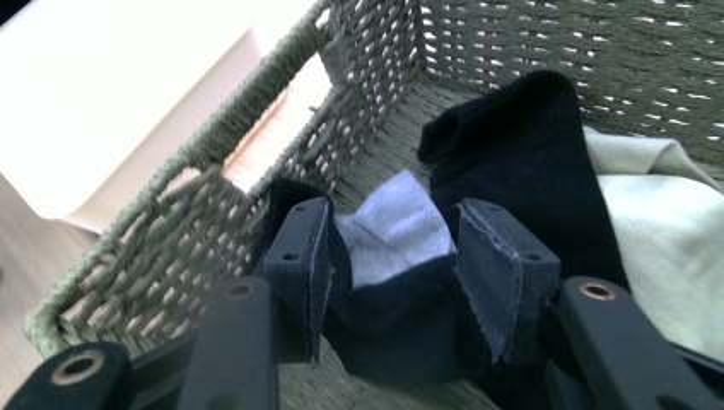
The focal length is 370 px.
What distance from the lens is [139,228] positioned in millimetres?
148

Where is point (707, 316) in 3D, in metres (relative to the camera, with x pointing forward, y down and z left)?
(0.139, 0.043, -0.131)

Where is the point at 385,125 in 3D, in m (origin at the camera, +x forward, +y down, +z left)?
(0.272, -0.057, -0.018)

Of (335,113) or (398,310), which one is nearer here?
(398,310)

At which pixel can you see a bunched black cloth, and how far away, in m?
[393,328], 0.185 m

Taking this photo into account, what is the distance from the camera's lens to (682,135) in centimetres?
20.7

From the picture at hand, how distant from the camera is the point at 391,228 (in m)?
0.204

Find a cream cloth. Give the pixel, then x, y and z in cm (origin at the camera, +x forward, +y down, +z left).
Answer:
(656, 212), at (14.4, 0.4, -11.6)

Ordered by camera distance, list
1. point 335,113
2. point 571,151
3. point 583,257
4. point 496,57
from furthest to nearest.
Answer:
point 496,57 > point 335,113 > point 571,151 > point 583,257

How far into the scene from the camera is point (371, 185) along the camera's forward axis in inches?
9.92

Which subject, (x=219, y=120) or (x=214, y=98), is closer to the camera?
(x=219, y=120)

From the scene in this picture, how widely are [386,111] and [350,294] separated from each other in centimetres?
13.7

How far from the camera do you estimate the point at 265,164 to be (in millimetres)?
294

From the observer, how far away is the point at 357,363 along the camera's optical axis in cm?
19.3

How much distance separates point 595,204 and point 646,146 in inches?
1.32

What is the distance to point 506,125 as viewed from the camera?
0.197 metres

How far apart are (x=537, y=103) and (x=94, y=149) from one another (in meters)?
0.341

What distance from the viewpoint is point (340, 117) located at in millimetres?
224

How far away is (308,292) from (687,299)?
0.491 ft
